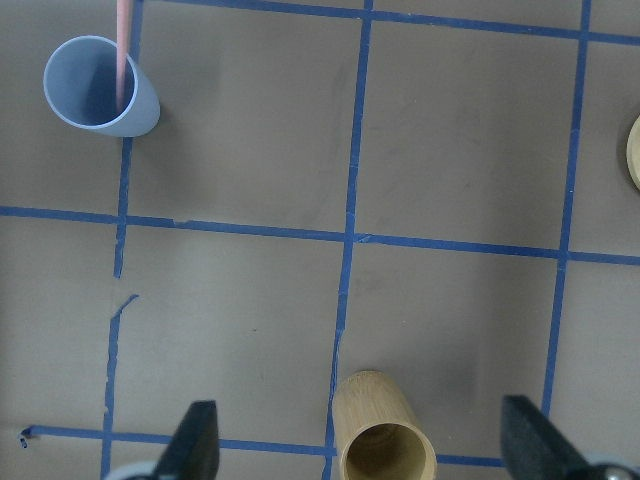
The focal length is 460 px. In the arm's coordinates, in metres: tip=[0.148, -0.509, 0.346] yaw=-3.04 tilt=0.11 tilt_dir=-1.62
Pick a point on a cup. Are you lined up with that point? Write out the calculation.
Cup: at (78, 80)
Where the gripper would land: (329, 297)
Error right in the image ≈ -0.231 m
Error up in the image ≈ 0.215 m
Image right, in the arm's axes = (cos(yaw), sin(yaw)) = (cos(-3.04), sin(-3.04)) = (-0.995, -0.101)
Image up, in the arm's axes = (-sin(yaw), cos(yaw)) = (0.101, -0.995)
Move = error right × image right + error up × image up = -0.231 × (-0.995, -0.101) + 0.215 × (0.101, -0.995) = (0.252, -0.191) m
Target = tip + move = (0.148, -0.509) + (0.252, -0.191) = (0.400, -0.700) m
Length of the move = √(0.252² + (-0.191)²) = 0.316 m
Lined up (within 0.02 m)? 0.316 ≥ 0.02, so no
